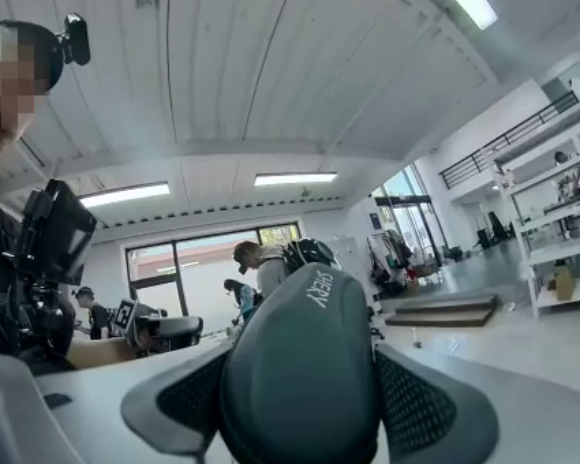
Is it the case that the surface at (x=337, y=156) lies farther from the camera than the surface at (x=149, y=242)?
nope
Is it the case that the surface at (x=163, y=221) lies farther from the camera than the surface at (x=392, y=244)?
nope
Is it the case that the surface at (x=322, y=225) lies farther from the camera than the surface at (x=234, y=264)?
yep
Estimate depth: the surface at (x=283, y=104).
Depth: 1.91 metres.
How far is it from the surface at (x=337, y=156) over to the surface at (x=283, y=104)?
roughly 1.11 metres
